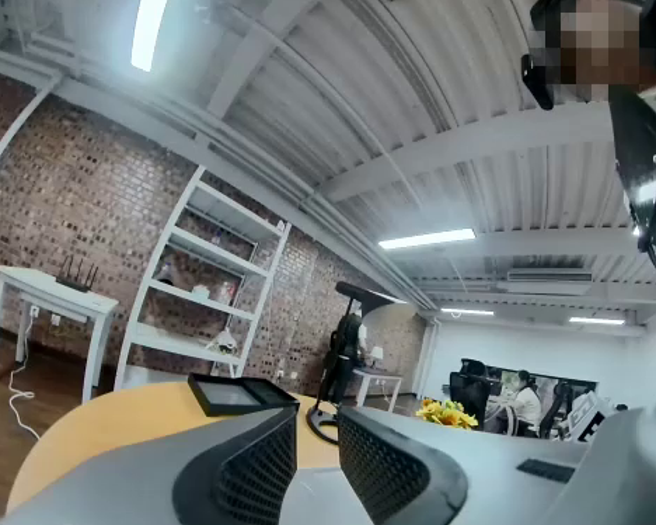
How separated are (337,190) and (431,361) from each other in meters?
4.807

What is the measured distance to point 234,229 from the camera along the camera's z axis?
227.0 centimetres

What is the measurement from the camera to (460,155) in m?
1.644

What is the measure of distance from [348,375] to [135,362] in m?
2.450

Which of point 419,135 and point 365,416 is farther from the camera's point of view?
point 419,135

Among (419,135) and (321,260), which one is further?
(321,260)

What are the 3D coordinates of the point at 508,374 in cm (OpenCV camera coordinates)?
(385.3, 220.2, 330.9)

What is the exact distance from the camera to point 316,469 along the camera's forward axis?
0.693ft

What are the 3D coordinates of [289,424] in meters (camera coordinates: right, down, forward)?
(-0.019, 0.081, 0.087)

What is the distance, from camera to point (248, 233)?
2.284 m

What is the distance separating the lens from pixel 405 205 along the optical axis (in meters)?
2.846

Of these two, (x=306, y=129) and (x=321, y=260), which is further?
(x=321, y=260)

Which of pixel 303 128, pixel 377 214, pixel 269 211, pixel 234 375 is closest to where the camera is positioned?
pixel 234 375

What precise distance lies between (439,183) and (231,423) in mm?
2832

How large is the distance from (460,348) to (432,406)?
5330 mm

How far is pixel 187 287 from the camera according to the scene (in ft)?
6.320

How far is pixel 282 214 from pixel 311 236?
55.1 cm

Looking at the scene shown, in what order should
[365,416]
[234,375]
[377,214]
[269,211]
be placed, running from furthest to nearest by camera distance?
[377,214]
[269,211]
[234,375]
[365,416]

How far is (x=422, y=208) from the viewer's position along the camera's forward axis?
2.604 meters

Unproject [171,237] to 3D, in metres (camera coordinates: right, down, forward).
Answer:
(-1.416, -0.264, 1.689)

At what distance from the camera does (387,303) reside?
538 millimetres

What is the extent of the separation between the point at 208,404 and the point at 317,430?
0.296 m

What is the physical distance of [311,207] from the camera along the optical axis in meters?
2.764
